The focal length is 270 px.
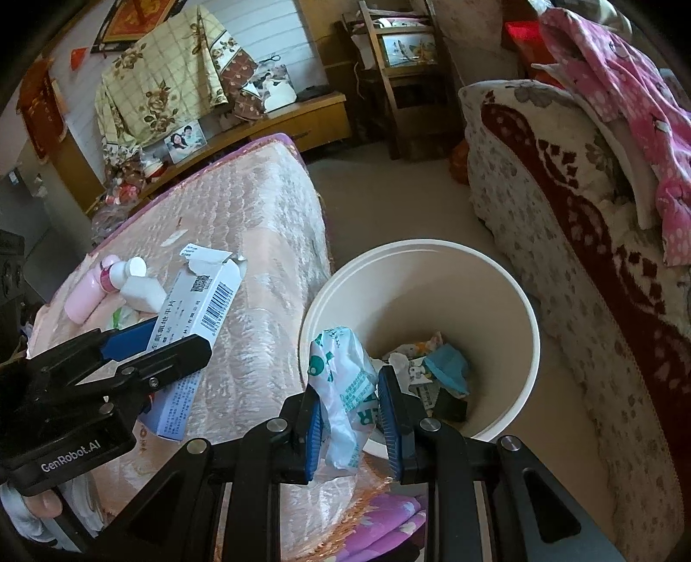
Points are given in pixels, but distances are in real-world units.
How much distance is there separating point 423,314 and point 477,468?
39.5 cm

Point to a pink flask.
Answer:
(87, 294)

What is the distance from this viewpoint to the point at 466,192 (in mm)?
957

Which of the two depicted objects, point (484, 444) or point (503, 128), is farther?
point (503, 128)

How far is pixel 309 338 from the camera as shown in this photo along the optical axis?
0.296 metres

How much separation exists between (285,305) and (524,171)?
1.786 ft

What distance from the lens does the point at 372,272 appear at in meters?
0.358

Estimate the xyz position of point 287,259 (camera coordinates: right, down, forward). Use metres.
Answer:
(-0.075, -0.060, 0.322)

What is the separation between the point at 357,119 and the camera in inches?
53.42

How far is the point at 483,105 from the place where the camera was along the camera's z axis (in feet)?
1.362

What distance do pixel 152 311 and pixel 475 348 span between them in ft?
1.569

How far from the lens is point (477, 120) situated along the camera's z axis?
51.3 cm

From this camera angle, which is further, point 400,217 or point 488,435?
point 400,217

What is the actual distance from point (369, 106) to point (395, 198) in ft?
2.594

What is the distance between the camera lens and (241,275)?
16.3 cm

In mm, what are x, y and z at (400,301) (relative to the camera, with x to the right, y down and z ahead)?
(84, -10, 422)

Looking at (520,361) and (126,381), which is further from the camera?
(520,361)

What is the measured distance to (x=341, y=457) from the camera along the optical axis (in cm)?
9.0

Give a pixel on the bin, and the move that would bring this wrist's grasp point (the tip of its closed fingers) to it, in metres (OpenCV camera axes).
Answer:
(518, 302), offset (0.193, -0.042, 0.131)
